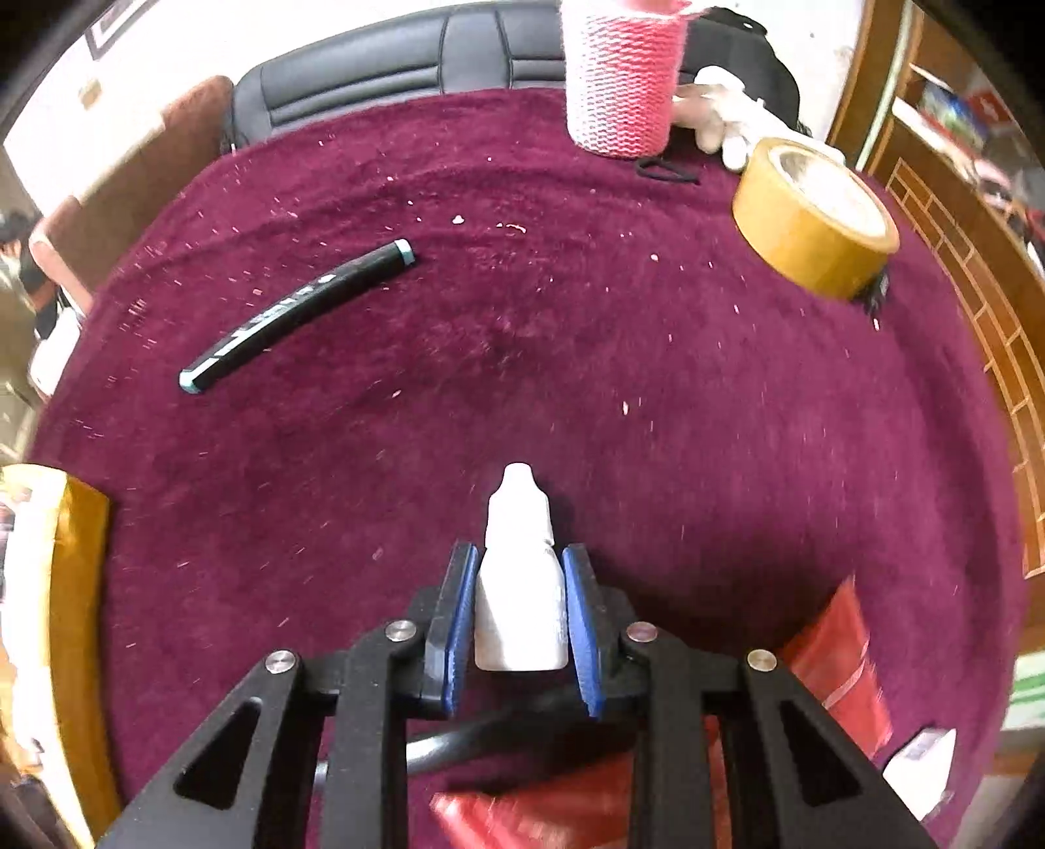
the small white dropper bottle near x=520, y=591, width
22 millimetres
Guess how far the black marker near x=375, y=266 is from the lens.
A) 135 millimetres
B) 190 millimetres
B
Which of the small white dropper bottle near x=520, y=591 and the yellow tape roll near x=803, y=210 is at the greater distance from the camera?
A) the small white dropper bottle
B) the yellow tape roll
B
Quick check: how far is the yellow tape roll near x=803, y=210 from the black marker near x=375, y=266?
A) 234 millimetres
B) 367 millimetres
A
